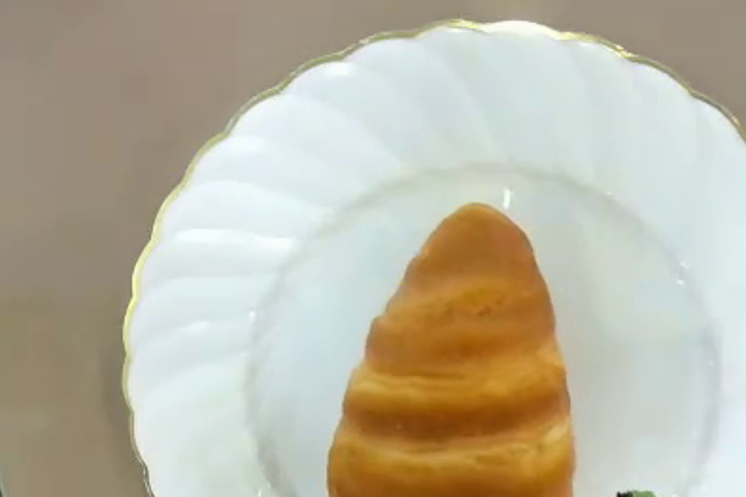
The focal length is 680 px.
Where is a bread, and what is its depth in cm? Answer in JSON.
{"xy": [456, 431], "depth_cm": 16.4}
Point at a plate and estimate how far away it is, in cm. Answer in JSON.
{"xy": [237, 239], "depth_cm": 19.3}
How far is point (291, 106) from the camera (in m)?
0.18
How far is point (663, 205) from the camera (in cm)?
17.7
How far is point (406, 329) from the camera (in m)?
0.17
